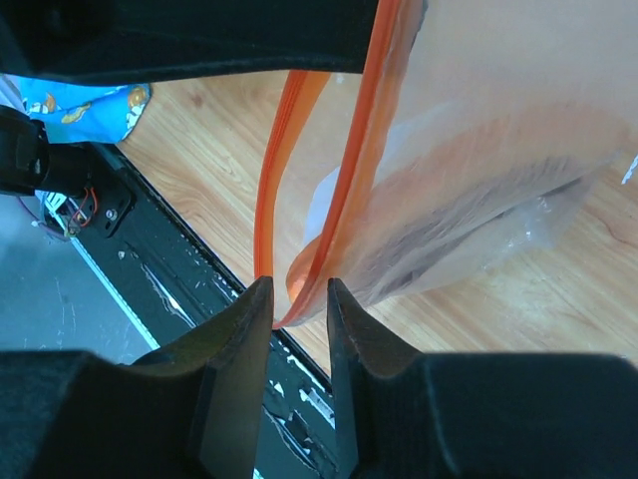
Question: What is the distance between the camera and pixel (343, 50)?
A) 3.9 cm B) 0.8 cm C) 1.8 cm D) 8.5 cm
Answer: D

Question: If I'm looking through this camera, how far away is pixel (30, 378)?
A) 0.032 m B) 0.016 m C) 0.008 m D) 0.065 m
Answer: A

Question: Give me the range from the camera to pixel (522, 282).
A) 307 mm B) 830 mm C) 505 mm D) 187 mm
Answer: A

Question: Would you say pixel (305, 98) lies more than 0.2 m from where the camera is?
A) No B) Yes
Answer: A

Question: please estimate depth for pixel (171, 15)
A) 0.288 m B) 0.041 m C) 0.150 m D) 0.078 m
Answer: D

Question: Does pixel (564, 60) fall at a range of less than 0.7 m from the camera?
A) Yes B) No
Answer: A

